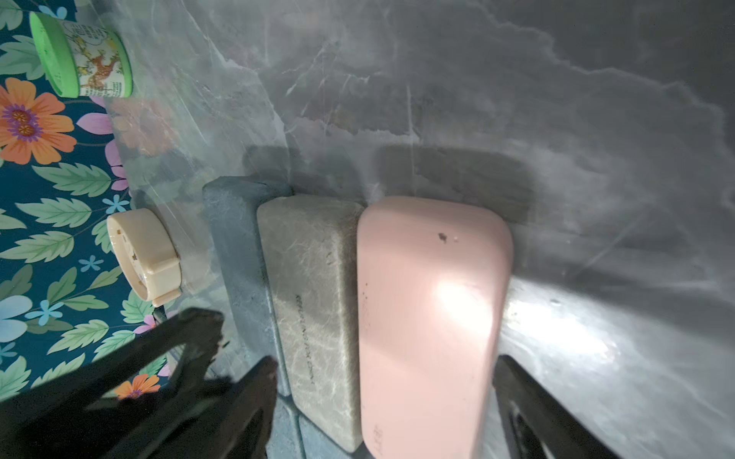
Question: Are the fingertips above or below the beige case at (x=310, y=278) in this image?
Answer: Below

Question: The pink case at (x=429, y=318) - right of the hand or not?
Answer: Yes

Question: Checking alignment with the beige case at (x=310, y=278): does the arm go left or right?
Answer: Left

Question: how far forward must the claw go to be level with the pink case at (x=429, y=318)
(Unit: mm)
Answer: 20 mm

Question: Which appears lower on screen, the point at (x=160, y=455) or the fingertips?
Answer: The point at (x=160, y=455)

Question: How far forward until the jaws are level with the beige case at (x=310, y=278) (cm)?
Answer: 5.2 cm

